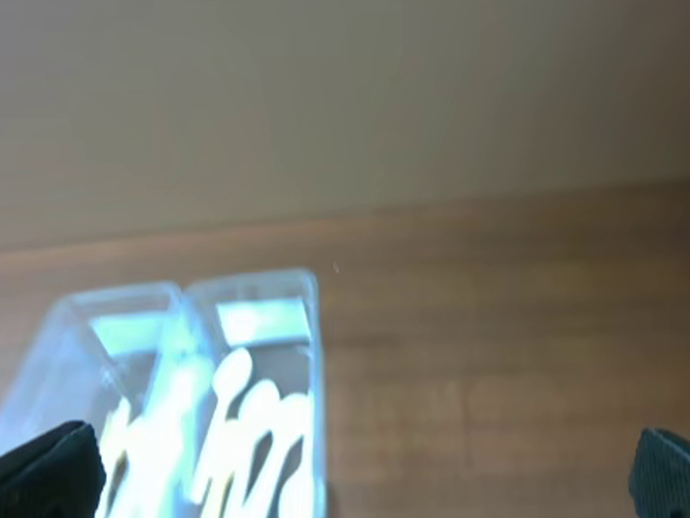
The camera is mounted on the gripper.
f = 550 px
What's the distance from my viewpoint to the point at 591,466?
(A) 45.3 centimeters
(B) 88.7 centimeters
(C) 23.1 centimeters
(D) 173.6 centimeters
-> A
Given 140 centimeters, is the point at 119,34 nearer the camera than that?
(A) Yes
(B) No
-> A
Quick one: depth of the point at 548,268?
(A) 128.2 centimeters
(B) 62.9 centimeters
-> B
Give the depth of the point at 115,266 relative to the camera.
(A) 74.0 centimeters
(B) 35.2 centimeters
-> A
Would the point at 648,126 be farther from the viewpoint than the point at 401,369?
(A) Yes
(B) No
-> A
